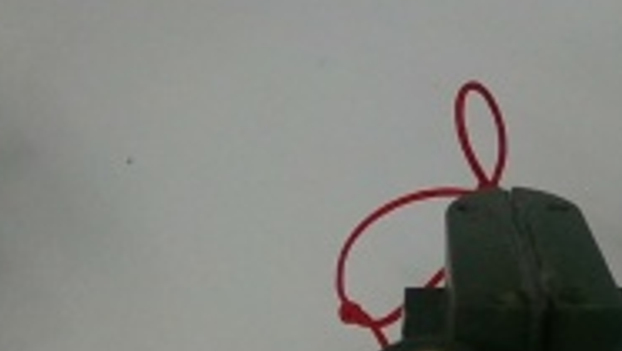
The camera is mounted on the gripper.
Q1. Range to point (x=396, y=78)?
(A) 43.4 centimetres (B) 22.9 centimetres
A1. (B) 22.9 centimetres

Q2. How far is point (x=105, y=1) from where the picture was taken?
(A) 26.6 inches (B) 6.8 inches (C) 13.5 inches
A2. (C) 13.5 inches

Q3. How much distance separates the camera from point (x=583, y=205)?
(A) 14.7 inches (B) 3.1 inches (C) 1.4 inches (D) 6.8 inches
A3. (D) 6.8 inches

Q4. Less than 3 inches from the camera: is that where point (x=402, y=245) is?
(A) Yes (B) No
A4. (B) No

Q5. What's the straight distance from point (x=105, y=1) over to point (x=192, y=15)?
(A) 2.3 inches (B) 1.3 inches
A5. (A) 2.3 inches

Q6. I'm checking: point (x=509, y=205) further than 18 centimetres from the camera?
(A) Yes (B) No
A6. (B) No

